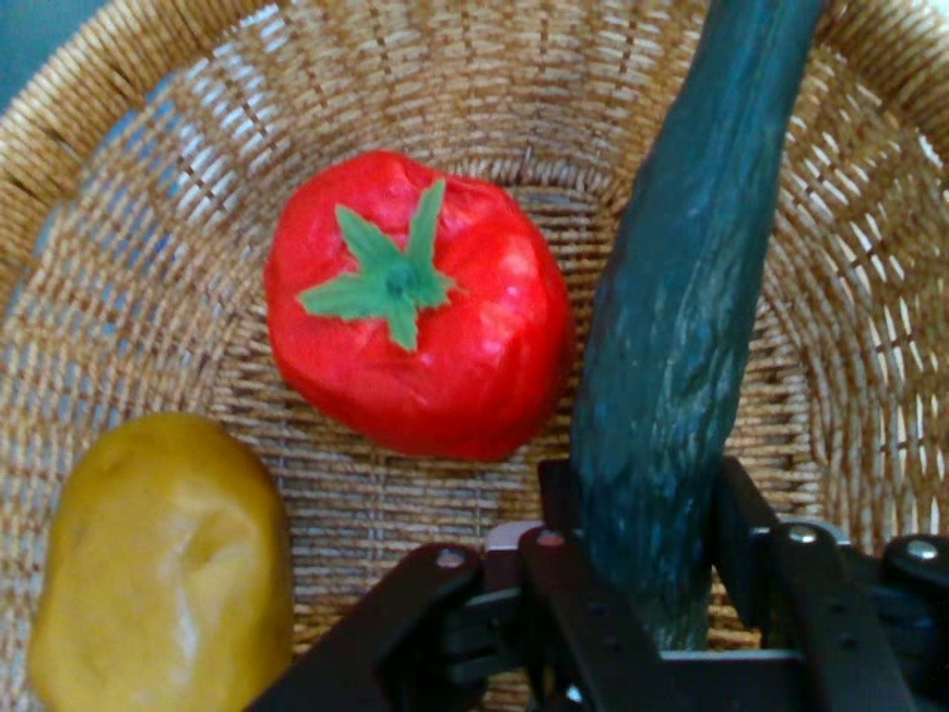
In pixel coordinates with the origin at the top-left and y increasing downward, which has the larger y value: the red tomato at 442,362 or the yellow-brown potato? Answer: the yellow-brown potato
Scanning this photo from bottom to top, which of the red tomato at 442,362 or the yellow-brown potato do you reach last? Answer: the red tomato
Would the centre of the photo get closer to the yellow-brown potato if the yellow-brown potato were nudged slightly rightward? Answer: yes
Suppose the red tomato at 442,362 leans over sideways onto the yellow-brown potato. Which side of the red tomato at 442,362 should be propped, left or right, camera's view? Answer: left
